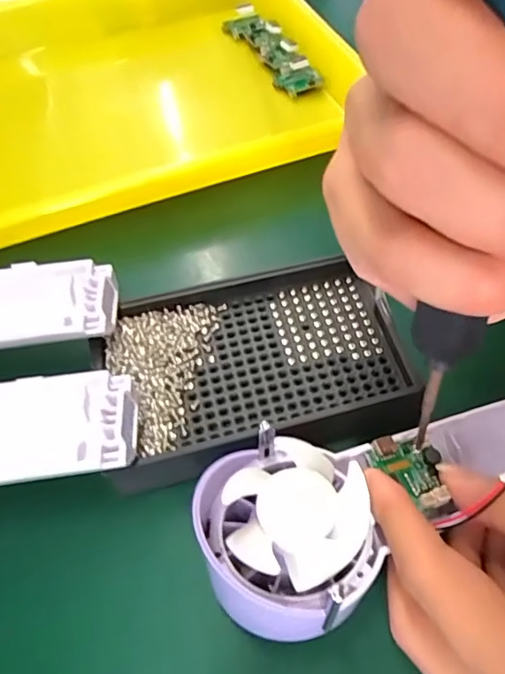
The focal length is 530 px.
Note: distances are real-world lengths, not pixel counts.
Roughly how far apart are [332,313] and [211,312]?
0.059 m

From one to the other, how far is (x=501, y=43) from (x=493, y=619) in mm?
127

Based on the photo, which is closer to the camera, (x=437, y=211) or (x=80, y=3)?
(x=437, y=211)

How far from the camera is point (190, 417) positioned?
23.6 centimetres

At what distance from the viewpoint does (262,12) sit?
462mm

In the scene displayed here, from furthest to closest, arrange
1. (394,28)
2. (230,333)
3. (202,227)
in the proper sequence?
(202,227), (230,333), (394,28)

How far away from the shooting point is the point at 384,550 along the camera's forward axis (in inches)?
6.71

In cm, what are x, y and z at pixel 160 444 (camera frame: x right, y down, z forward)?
(-3.7, 4.7, 22.7)

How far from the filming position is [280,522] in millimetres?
164

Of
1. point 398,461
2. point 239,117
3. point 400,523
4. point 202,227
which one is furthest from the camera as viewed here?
point 239,117

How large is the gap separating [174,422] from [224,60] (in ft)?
1.090

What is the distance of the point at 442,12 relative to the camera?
0.099m

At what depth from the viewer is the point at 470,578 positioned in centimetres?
13.4

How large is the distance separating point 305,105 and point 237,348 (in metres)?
0.228

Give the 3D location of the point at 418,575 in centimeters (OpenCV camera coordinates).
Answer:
(4.8, 7.0, 14.1)

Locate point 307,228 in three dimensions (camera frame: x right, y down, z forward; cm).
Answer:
(3.8, -6.6, 35.4)

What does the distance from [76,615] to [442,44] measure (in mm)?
573

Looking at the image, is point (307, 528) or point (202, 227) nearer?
point (307, 528)

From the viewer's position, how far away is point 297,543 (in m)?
0.161

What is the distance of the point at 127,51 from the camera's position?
48.7 cm

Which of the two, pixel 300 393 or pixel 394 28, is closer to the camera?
pixel 394 28

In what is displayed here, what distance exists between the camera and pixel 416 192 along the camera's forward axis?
112mm
